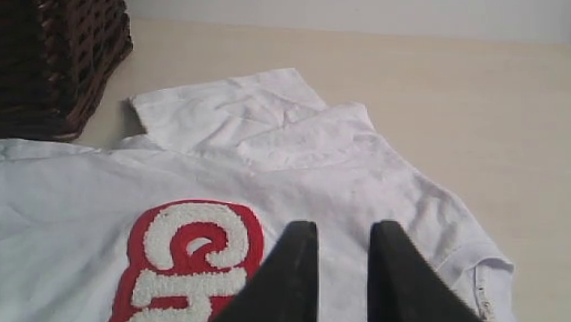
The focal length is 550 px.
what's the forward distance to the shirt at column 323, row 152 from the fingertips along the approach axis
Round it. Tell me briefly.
30 centimetres in the pointing direction.
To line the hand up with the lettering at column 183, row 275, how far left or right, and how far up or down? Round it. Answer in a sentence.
Move 9 centimetres to the left and 13 centimetres down.
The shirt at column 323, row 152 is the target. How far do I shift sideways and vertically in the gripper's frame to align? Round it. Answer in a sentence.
The alignment correction needed for the shirt at column 323, row 152 in the gripper's own frame is 1 centimetre to the left and 12 centimetres down.
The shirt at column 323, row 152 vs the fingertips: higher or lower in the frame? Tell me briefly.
In the frame, the shirt at column 323, row 152 appears higher than the fingertips.
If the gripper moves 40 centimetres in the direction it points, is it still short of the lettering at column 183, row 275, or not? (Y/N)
N.
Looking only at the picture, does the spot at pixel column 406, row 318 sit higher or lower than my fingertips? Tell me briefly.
In the picture, the spot at pixel column 406, row 318 appears lower than the fingertips.
